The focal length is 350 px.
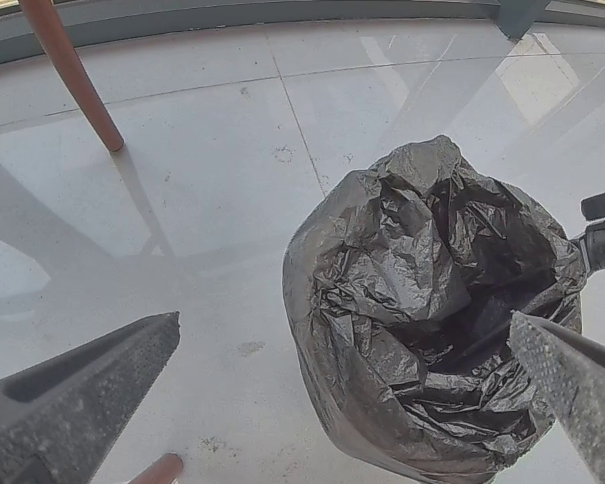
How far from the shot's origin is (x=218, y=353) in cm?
42.9

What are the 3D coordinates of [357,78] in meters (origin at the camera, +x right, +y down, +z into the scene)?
(0.100, -0.295, 0.588)

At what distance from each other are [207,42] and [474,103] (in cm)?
54.3

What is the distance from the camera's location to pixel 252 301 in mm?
453

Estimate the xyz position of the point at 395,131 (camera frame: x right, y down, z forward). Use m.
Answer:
(0.161, -0.186, 0.569)

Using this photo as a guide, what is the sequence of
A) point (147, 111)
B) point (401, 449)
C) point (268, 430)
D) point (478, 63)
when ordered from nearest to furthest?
point (401, 449)
point (268, 430)
point (147, 111)
point (478, 63)

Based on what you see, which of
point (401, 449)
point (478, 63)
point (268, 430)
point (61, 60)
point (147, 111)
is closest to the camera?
point (401, 449)

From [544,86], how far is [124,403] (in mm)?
978

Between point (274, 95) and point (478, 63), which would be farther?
point (478, 63)

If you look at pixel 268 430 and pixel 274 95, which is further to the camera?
pixel 274 95

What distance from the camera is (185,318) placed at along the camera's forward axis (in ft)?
1.42

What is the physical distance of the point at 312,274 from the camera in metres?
0.23

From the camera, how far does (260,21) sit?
22.88 inches

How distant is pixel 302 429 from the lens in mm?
420

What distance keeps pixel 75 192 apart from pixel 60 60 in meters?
0.21

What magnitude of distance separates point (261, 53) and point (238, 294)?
418 mm

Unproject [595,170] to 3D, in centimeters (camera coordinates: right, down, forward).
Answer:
(66.8, -12.7, 63.7)

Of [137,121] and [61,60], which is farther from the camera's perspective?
[137,121]

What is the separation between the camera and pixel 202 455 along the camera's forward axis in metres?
0.39

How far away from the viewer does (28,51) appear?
46.8cm

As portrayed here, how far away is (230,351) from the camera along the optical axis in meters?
0.43

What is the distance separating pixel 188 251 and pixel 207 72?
305 mm

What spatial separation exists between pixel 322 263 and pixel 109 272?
1.069 ft
